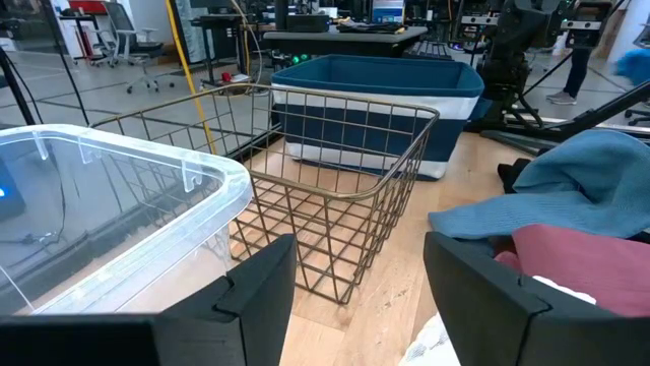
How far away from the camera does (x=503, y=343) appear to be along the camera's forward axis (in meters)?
0.065

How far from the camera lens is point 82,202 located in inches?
9.45

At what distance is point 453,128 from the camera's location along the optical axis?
414mm

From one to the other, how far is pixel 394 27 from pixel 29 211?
1.054 metres

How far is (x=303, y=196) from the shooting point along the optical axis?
43.1cm

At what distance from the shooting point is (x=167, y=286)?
0.458 feet

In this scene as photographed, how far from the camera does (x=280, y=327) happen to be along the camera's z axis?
0.086 metres

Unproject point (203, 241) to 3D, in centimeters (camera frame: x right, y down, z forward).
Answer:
(-4.8, 2.2, 12.8)

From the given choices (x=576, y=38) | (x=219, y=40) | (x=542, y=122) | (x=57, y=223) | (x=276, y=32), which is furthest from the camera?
(x=219, y=40)

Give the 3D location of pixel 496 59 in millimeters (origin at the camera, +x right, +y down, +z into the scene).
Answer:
(304, -228, 589)

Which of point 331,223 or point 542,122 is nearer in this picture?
point 331,223

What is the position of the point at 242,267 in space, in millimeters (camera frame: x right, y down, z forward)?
(-20, 20, 79)

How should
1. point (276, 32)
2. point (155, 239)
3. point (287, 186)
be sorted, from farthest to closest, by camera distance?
point (276, 32)
point (287, 186)
point (155, 239)

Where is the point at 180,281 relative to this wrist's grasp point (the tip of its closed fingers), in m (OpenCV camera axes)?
(-0.076, 0.024, 0.038)

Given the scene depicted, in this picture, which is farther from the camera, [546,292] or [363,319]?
[363,319]

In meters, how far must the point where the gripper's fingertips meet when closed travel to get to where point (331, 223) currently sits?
0.267

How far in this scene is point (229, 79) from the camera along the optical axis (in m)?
4.538

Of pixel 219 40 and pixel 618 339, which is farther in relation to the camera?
pixel 219 40

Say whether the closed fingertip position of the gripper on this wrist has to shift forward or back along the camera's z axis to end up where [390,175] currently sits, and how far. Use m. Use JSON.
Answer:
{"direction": "forward", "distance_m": 0.105}

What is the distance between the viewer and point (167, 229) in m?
0.118

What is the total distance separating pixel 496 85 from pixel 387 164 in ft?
1.067

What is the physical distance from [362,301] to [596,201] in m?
0.261

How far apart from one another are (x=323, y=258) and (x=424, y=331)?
0.409 ft

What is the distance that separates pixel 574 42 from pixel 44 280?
0.651 m

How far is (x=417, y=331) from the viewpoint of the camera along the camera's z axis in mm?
250

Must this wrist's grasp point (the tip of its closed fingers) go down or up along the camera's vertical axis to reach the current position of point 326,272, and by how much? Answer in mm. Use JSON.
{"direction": "down", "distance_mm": 61}

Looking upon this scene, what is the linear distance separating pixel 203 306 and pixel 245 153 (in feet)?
1.625
